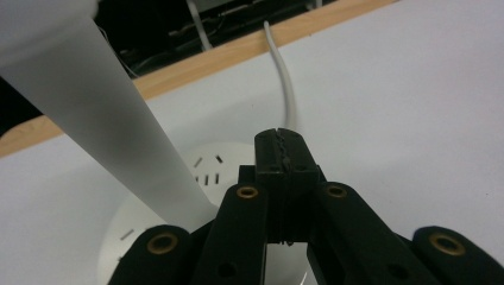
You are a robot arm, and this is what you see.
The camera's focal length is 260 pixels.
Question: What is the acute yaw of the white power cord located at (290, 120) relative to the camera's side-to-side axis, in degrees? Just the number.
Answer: 86

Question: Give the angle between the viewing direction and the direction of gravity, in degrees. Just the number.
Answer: 43

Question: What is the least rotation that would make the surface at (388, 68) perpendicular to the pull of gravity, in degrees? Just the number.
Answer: 0

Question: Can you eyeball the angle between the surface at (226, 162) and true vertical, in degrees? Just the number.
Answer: 87

